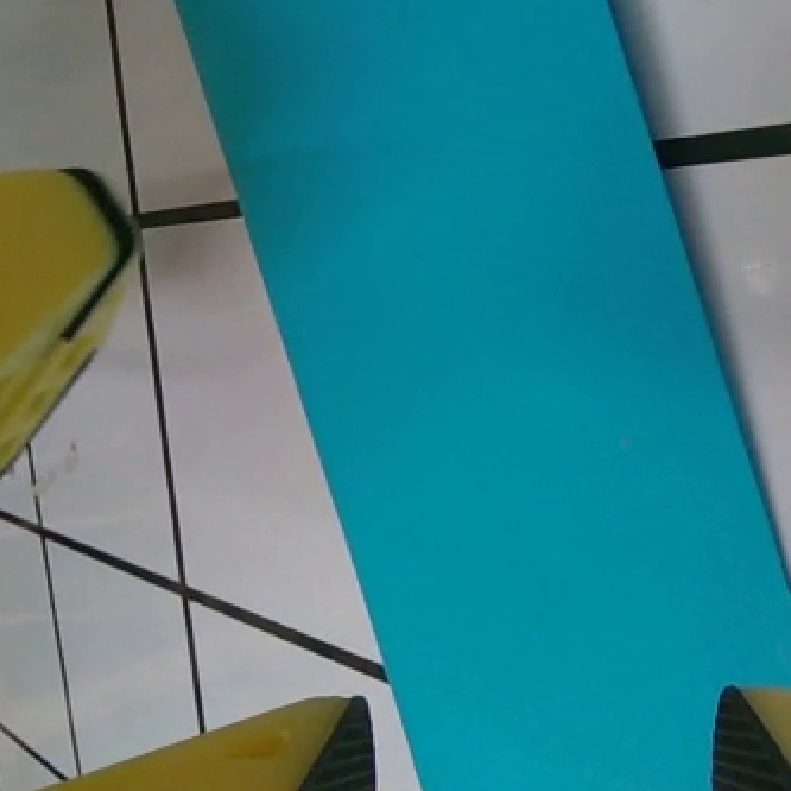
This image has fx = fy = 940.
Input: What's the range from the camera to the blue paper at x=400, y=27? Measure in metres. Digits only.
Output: 0.162
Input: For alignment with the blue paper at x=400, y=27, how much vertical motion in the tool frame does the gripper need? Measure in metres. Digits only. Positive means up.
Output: 0.057
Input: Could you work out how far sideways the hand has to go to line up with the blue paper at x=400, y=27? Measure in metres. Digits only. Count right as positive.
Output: -0.024
